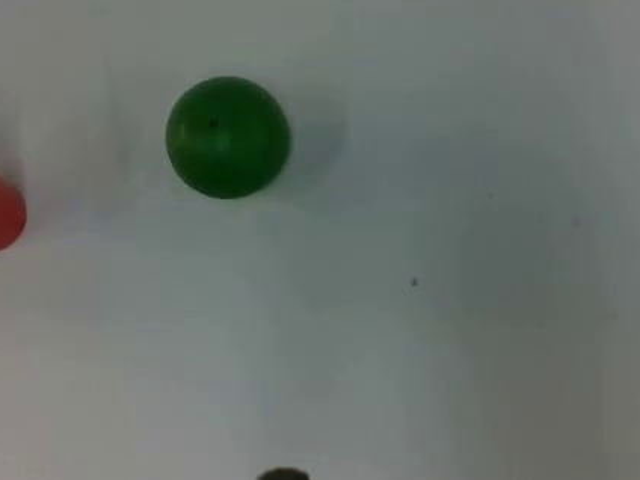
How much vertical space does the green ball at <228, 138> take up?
It stands 39 mm high.
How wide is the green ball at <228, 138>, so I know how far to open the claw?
42 mm, roughly.
